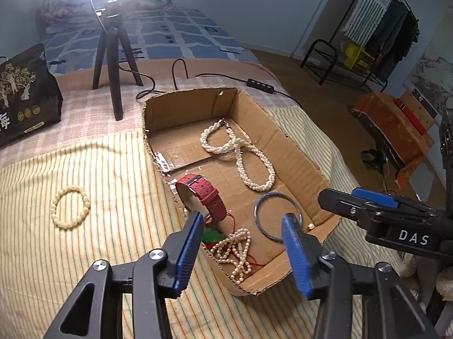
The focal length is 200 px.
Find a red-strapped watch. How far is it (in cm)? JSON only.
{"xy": [191, 187], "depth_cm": 18.5}
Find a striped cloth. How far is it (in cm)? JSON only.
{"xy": [114, 235], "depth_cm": 18.1}
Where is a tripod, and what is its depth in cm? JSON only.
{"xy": [114, 32], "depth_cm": 20.7}
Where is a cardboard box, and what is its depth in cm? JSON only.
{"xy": [176, 118], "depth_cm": 29.0}
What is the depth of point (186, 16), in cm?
88.5
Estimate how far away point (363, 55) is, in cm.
158.3
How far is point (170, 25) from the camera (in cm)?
69.1
